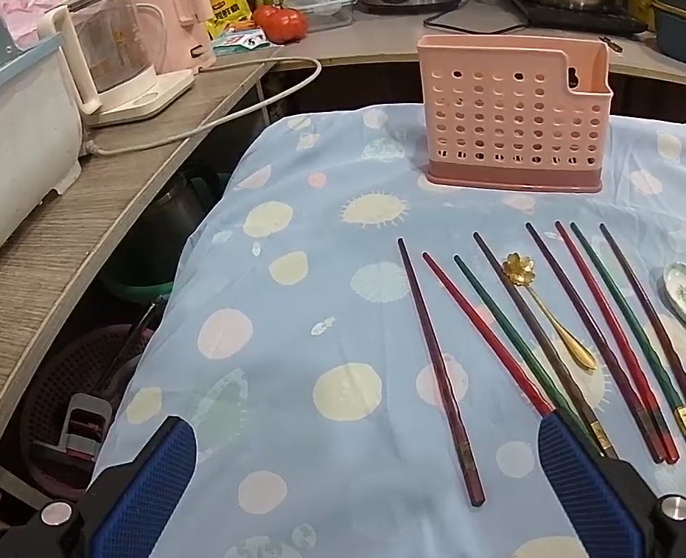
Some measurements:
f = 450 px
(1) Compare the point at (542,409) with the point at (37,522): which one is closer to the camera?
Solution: the point at (37,522)
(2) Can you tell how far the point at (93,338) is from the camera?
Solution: about 25.5 inches
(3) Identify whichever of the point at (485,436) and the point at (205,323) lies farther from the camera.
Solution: the point at (205,323)
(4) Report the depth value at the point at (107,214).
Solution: about 16.1 inches
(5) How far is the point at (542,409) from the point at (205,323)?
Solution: about 10.4 inches
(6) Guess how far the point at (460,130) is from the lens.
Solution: about 16.4 inches
